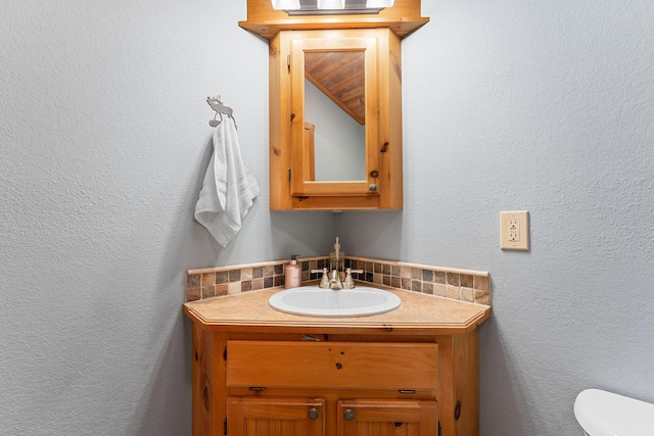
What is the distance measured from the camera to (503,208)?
3.19ft

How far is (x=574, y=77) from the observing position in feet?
2.75

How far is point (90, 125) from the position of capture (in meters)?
0.91

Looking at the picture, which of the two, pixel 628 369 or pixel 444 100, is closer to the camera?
pixel 628 369

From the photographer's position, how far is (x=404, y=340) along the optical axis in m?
0.84

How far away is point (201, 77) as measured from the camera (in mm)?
1129

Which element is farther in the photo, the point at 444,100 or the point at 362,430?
the point at 444,100

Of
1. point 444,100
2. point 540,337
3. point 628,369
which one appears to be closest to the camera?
point 628,369

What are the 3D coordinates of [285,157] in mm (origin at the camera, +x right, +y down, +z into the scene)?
(-169, -246, 1228)

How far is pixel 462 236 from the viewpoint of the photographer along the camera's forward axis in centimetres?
107

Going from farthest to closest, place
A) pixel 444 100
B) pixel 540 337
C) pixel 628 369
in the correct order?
pixel 444 100 → pixel 540 337 → pixel 628 369

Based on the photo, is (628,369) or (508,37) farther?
(508,37)

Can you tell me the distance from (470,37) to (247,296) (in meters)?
1.25

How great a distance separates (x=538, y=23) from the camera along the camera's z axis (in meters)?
0.91

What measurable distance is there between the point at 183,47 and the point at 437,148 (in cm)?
101

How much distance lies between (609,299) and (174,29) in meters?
1.59

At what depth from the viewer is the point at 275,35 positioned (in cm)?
126

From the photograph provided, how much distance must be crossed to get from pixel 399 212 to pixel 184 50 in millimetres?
1021

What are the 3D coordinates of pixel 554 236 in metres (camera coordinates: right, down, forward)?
(0.66, 0.05, 0.87)

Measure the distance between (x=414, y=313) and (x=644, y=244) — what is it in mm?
589

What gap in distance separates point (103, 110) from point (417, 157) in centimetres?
109

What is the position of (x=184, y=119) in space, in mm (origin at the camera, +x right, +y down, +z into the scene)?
(-516, -355, 1089)

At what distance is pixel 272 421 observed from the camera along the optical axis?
86 centimetres
